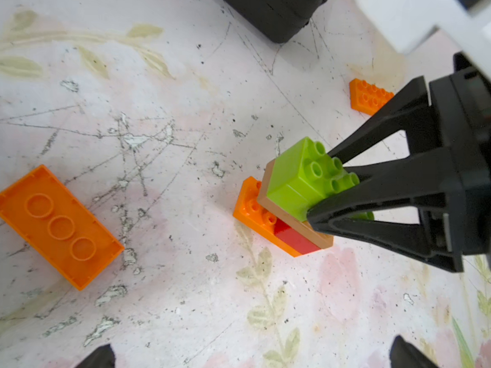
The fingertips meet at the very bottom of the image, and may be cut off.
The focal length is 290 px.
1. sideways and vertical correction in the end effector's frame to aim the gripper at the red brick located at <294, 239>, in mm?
28 right, then 27 down
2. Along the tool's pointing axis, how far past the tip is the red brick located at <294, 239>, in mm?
108
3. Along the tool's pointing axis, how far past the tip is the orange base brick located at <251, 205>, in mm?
111
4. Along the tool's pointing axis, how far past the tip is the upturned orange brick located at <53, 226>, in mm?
73
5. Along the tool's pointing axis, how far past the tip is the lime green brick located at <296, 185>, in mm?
84
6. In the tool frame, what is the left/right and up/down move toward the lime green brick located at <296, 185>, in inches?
0.9 right, then 0.9 up
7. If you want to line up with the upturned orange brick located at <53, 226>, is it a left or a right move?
left
